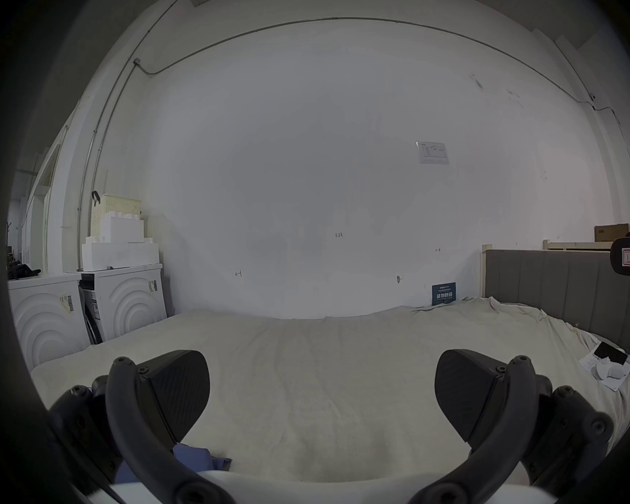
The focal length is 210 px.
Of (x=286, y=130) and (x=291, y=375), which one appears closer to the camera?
(x=291, y=375)

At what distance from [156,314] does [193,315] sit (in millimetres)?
297

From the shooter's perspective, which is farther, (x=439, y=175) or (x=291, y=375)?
(x=439, y=175)

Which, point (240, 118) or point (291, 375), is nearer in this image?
point (291, 375)

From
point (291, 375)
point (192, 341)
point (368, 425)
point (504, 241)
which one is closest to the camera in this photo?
point (368, 425)

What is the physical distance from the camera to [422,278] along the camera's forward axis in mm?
1141

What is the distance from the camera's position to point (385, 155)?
1149mm

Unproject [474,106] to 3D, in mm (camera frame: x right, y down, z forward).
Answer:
(1279, -1185, 1043)

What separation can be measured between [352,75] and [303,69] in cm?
37.9

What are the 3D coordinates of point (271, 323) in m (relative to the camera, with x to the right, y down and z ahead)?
(-0.233, 0.382, 1.043)

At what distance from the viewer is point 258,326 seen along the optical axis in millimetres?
996

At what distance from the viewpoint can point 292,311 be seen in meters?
1.219

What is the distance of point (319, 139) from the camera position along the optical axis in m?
1.186

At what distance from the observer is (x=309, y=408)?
40.6 centimetres

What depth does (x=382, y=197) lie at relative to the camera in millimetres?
1159

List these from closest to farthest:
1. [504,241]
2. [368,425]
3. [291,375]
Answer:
[368,425]
[291,375]
[504,241]

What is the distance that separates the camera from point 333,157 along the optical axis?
46.52 inches

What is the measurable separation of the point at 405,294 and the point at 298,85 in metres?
1.622

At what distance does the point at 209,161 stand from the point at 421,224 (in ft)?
4.881

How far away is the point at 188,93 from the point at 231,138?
863mm

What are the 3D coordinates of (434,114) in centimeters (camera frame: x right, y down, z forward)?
(84.7, -98.7, 109.5)

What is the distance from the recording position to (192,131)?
128.2 cm

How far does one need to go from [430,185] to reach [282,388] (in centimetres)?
130.5
